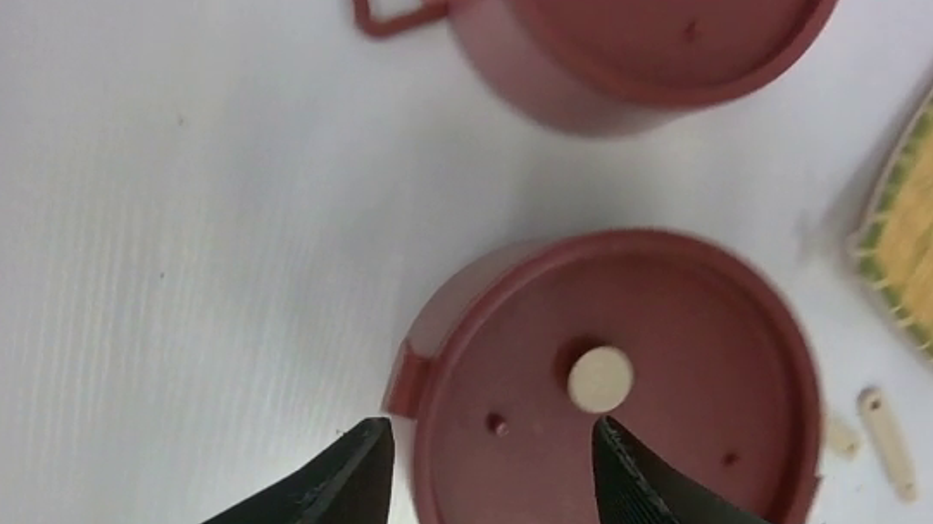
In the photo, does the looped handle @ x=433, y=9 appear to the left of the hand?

yes

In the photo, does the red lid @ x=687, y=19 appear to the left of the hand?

no

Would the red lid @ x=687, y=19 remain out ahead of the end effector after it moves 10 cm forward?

yes

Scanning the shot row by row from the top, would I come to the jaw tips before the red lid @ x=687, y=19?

no

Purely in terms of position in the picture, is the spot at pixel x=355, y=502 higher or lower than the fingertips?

lower

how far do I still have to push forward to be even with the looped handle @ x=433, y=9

approx. 19.9 cm

